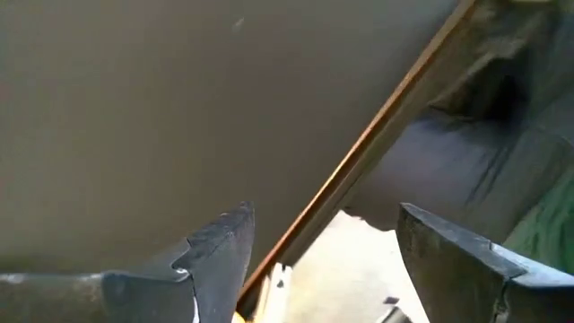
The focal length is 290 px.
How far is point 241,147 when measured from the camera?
8.89 inches

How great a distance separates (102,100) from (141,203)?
0.268 ft

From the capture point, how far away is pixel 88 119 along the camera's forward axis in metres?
0.187

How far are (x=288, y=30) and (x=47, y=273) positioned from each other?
0.265m

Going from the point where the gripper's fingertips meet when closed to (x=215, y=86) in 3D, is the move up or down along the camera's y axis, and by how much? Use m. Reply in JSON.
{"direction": "up", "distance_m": 0.073}

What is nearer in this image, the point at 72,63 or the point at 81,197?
the point at 72,63

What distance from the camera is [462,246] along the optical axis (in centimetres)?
6.9

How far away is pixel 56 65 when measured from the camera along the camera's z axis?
16.9 centimetres

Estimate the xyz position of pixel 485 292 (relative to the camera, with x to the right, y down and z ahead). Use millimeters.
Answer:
(41, 27, 61)

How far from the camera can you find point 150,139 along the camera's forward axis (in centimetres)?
20.4

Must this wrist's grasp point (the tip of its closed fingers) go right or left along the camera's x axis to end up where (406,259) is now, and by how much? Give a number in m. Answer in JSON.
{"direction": "right", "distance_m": 0.028}

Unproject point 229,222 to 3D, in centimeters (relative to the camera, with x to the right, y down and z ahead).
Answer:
(-1.8, 1.8, 8.8)

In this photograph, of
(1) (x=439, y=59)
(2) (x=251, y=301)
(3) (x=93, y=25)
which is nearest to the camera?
(3) (x=93, y=25)

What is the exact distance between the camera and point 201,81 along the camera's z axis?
0.195 metres

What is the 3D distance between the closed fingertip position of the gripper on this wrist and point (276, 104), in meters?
0.127

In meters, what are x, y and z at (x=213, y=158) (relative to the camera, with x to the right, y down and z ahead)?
(-0.058, -0.005, 0.224)

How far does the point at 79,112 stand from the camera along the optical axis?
184 mm

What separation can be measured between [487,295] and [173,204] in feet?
0.720

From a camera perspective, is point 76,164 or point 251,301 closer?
point 76,164

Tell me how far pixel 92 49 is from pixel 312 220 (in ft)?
0.708

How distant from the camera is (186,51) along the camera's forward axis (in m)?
0.184

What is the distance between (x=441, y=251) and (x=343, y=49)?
17.3 centimetres

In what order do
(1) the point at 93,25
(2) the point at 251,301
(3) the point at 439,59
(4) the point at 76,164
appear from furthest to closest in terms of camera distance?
1. (2) the point at 251,301
2. (3) the point at 439,59
3. (4) the point at 76,164
4. (1) the point at 93,25

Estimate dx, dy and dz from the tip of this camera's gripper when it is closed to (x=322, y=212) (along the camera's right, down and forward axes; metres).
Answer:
(0.021, 0.027, 0.170)

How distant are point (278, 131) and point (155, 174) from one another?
0.098 metres

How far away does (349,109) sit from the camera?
23.6cm

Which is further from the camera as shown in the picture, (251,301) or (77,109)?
(251,301)
